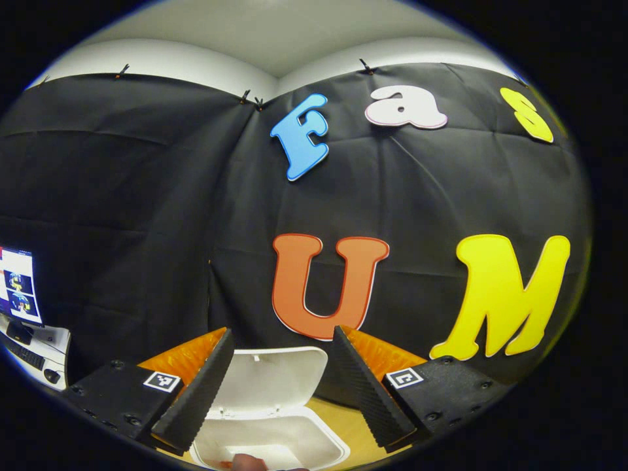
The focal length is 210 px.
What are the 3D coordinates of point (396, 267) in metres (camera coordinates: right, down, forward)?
(0.174, 0.074, 0.408)

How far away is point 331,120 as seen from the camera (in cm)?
57.0

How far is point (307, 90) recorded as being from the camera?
2.155 feet

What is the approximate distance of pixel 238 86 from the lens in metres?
0.765

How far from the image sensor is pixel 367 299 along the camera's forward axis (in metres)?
0.426

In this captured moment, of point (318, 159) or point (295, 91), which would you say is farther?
point (295, 91)

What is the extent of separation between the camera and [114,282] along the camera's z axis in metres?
0.433

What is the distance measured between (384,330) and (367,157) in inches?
18.17

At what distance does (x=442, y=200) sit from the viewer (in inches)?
14.84

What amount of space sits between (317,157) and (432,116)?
367 mm

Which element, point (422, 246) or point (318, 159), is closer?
point (422, 246)

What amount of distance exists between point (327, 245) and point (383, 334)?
0.892 ft

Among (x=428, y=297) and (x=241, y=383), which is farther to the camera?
(x=428, y=297)

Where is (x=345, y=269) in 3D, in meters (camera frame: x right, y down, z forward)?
(0.074, 0.086, 0.469)

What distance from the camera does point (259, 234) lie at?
0.625 meters

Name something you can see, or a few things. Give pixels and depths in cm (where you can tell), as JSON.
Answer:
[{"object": "raised lid", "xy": [275, 379], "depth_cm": 19.7}, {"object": "monitor", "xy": [6, 278]}, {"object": "bin", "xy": [268, 432]}]

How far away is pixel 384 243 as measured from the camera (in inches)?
16.91

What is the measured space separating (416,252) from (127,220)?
0.808m
